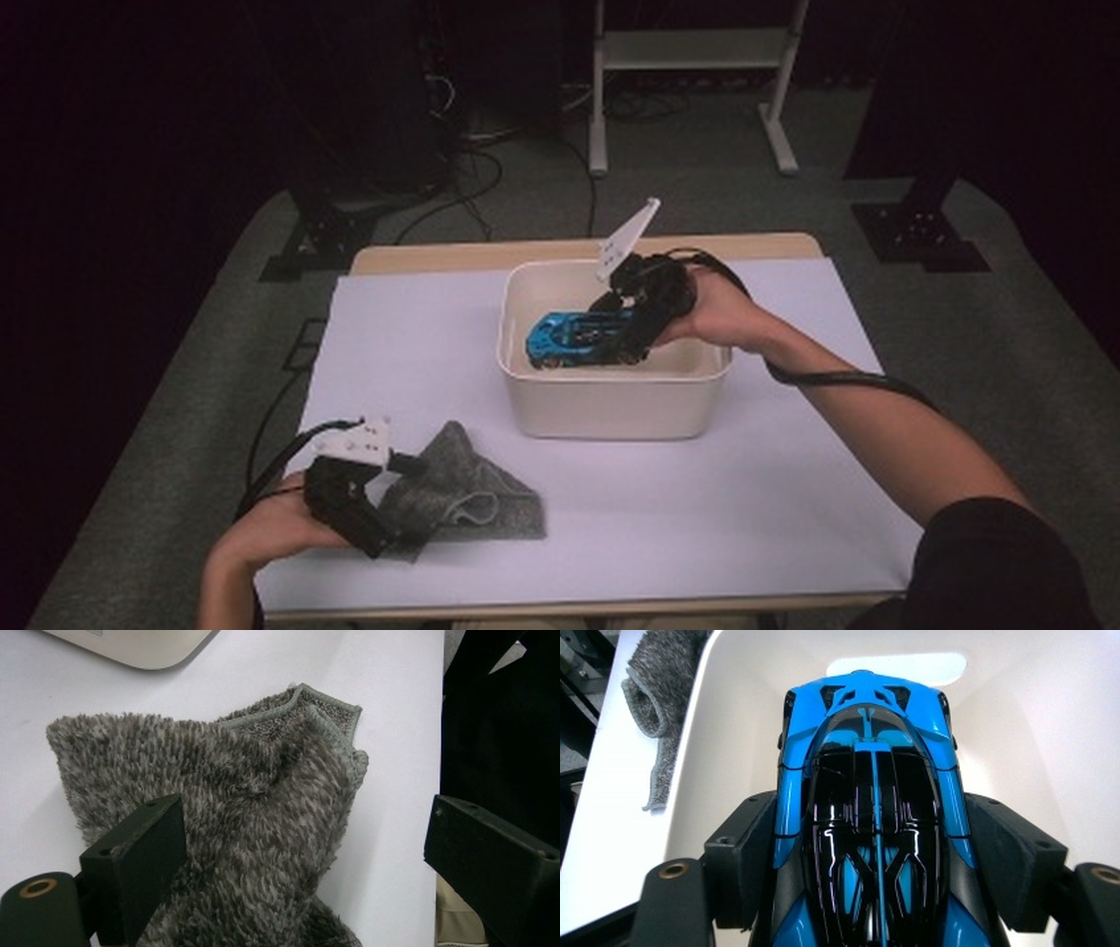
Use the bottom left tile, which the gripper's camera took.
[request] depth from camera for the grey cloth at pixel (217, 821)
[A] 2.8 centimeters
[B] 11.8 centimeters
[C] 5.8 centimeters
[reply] B
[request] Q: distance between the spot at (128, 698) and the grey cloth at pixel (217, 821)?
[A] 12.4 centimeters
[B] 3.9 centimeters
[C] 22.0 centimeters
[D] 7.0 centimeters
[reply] A
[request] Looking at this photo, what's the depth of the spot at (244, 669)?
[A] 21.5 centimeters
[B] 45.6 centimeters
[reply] A
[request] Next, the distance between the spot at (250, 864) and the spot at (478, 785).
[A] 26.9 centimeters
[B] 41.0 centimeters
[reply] A
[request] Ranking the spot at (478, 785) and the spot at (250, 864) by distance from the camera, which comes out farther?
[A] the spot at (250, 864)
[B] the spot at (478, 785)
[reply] B
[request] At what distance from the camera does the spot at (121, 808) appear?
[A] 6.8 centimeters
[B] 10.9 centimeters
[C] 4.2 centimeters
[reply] B
